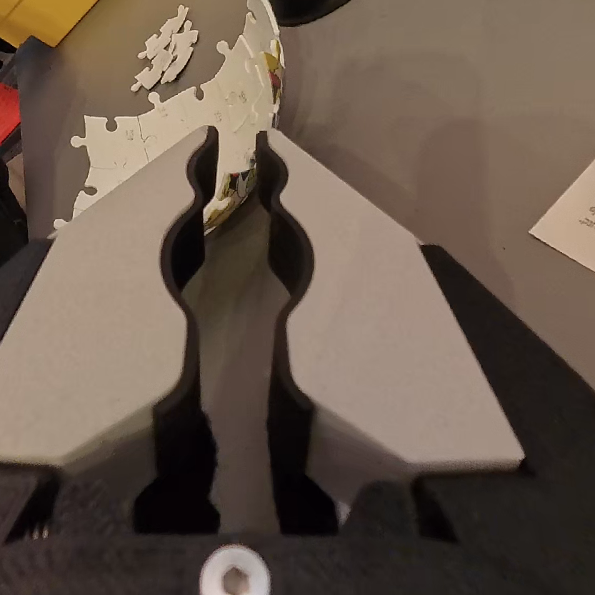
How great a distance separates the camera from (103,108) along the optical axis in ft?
1.173

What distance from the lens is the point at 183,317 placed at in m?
0.081

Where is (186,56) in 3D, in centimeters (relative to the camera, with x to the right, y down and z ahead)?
(-6.5, -13.9, 30.6)

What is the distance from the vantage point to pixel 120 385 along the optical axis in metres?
0.072

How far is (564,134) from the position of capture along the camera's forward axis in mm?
156

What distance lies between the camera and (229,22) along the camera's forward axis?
0.293m

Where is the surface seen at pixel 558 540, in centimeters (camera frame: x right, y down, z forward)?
(2.5, 2.3, 6.5)

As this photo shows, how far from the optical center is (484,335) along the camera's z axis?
0.278 ft

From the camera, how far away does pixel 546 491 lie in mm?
69

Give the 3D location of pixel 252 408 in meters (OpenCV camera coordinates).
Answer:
(-0.016, 0.033, 0.190)

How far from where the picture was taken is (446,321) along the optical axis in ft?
0.281

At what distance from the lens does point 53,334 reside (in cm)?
7.7
